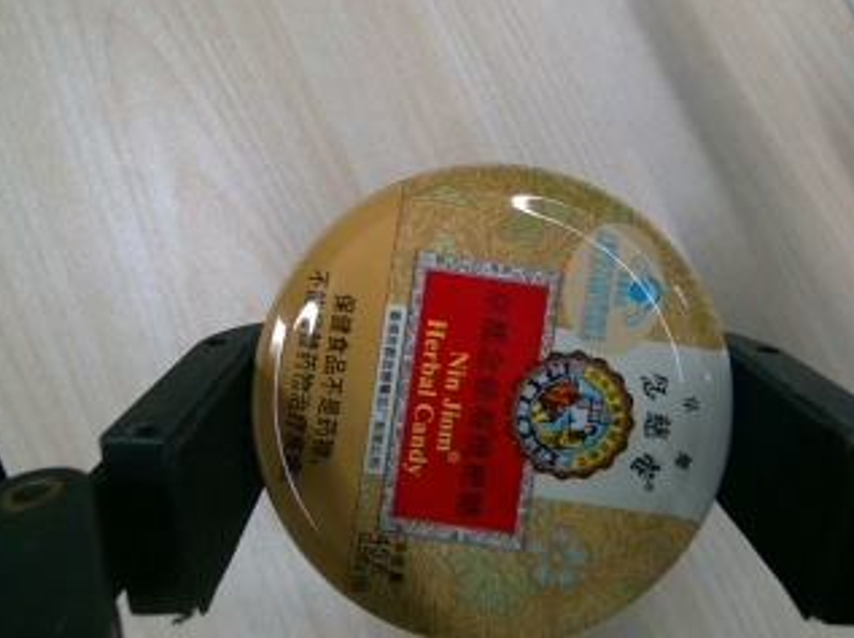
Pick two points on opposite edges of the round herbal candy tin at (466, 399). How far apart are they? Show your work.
True span ≈ 5.9 cm
Endpoints: (254, 399), (728, 399)
Span in the image = 728 - 254 = 474 px
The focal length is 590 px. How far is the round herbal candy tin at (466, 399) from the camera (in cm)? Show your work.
Depth = focal length · true span / span in the image = 590 · 5.9 / 474 = 7.3 cm
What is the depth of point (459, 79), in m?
0.142
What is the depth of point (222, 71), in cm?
14.4
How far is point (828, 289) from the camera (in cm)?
13.6
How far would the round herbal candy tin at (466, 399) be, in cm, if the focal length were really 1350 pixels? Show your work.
Depth = focal length · true span / span in the image = 1350 · 5.9 / 474 = 16.8 cm
